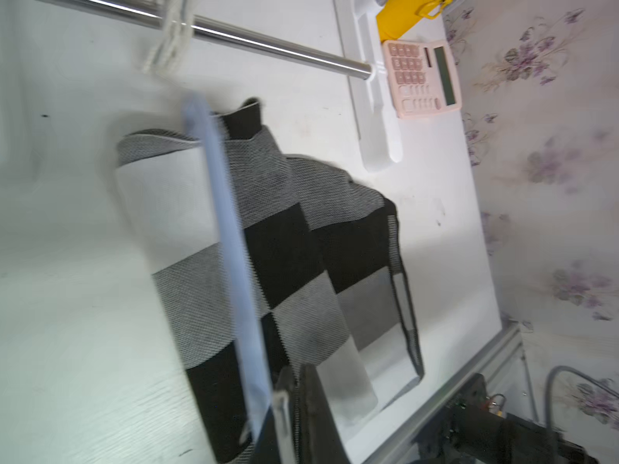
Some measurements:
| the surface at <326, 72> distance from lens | 34.0 centimeters |
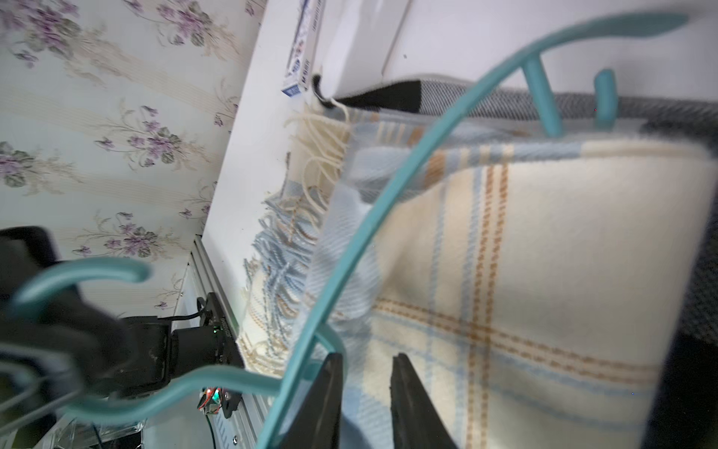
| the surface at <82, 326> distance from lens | 7.8 centimeters |
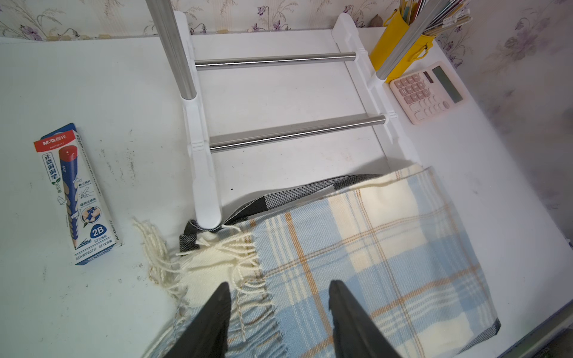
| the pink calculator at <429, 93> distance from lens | 47.3 centimeters |
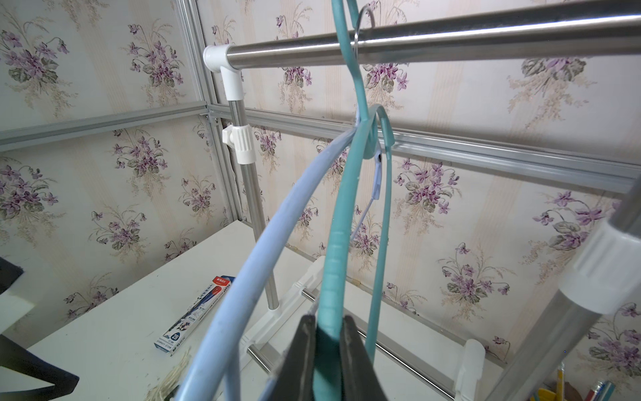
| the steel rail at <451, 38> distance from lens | 13.7 centimeters |
